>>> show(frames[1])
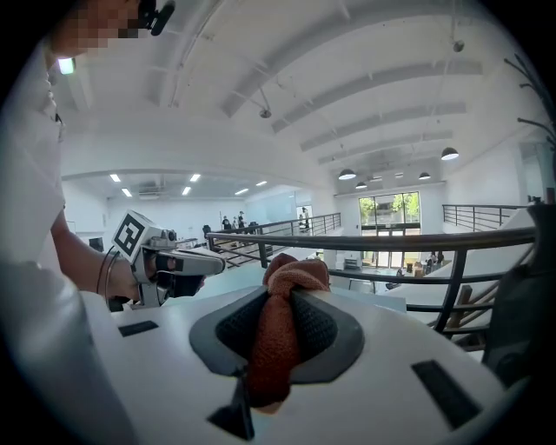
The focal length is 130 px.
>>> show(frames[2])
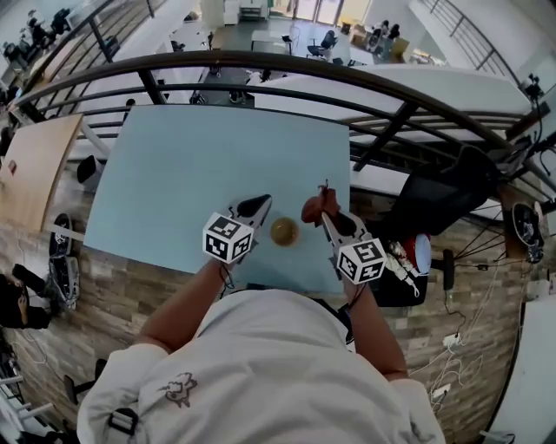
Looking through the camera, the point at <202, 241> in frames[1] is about 21.0 ft away.
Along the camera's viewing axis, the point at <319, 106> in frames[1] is 8.2 ft out.
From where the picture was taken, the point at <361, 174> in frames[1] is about 19.2 ft away.
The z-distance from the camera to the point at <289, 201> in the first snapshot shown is 20.2 ft.
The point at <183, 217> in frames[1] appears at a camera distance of 19.1 ft.
